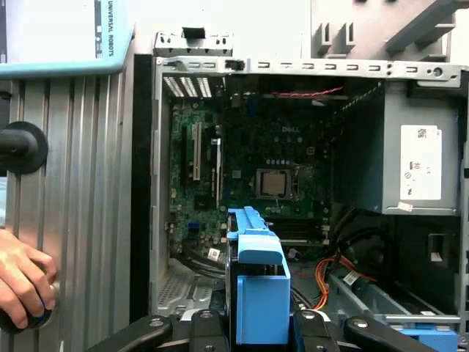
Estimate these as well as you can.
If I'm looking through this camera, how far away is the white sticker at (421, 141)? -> 30.0cm
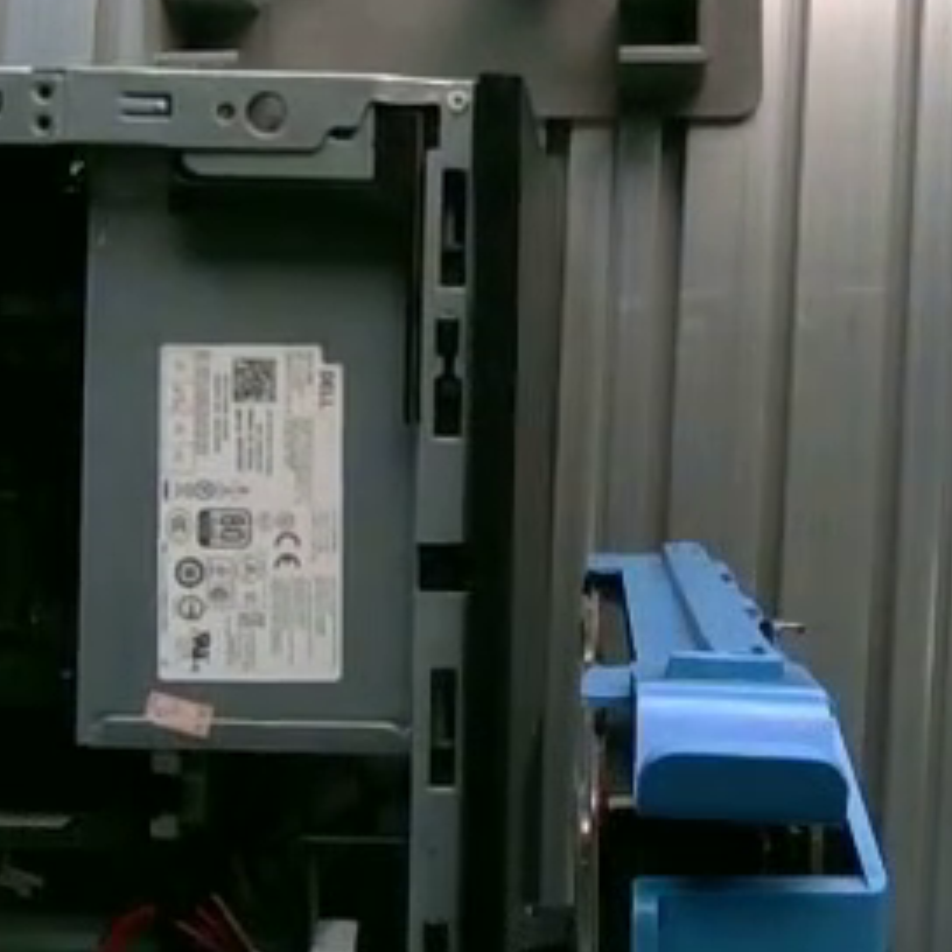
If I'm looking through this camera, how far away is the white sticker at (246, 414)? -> 31.9cm
